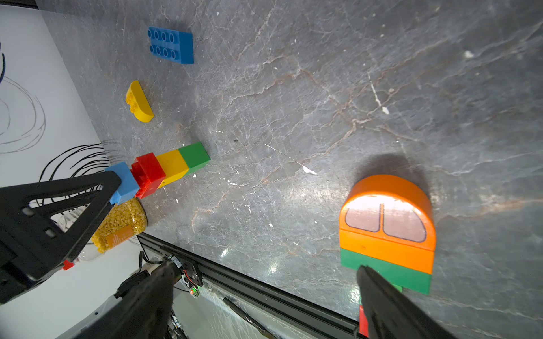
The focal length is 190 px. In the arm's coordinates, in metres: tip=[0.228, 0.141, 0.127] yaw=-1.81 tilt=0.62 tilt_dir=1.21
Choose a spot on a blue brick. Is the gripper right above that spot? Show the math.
Blue brick: at (170, 46)
Where the gripper would land: (339, 183)
Gap right in the picture ≈ -0.213 m
Gap up in the picture ≈ 0.123 m
Picture right, in the arm's axes = (cos(yaw), sin(yaw)) = (cos(-1.81), sin(-1.81)) = (-0.237, -0.972)
Picture up, in the arm's axes = (-sin(yaw), cos(yaw)) = (0.972, -0.237)
Move = gap right × picture right + gap up × picture up = -0.213 × (-0.237, -0.972) + 0.123 × (0.972, -0.237) = (0.170, 0.178) m
Target = tip + move = (0.228, 0.141) + (0.170, 0.178) = (0.398, 0.319) m
Length of the move = √(0.170² + 0.178²) = 0.246 m
Lined up (within 0.02 m)? 0.246 ≥ 0.02, so no
